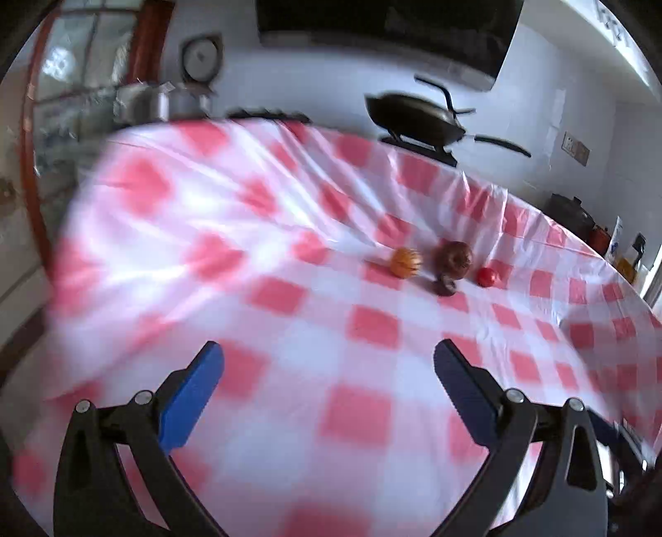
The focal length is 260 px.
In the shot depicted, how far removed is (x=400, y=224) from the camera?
1.384ft

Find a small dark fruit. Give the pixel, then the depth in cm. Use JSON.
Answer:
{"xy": [445, 286], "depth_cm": 34.0}

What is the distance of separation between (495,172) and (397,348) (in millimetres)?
971

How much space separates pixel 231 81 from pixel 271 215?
0.956m

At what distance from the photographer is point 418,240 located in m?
0.426

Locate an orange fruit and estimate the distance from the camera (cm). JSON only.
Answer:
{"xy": [406, 262], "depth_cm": 35.0}

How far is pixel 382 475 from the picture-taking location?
141mm

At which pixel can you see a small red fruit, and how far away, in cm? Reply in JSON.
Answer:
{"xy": [486, 277], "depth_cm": 39.6}

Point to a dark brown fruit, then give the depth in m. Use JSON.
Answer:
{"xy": [454, 257], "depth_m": 0.371}

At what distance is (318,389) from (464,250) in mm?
312

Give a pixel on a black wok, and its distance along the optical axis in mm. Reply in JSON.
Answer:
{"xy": [416, 118], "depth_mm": 521}

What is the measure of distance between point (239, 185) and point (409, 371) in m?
0.275

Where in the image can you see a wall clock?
(201, 58)

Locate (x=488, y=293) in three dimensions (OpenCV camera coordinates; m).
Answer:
(0.277, 0.038, 0.387)

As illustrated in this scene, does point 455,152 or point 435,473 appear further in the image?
point 455,152

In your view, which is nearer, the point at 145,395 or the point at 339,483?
the point at 145,395

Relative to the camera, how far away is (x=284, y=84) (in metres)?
0.807

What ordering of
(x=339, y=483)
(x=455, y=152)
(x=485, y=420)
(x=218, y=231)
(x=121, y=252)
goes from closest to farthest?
(x=485, y=420)
(x=339, y=483)
(x=121, y=252)
(x=218, y=231)
(x=455, y=152)

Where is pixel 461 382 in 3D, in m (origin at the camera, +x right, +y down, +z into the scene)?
(0.050, 0.042, 0.081)

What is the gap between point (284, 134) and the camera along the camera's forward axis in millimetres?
379

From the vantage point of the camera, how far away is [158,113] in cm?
61.3

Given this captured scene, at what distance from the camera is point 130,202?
0.540 feet

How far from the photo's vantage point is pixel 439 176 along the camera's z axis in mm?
363
